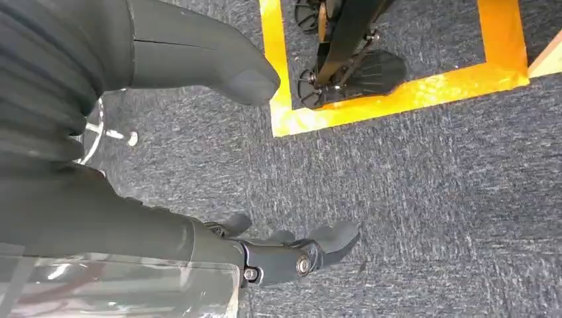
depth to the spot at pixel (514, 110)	56.4 centimetres
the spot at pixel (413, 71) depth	64.7 centimetres
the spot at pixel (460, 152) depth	59.8 centimetres
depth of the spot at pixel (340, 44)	46.4 centimetres
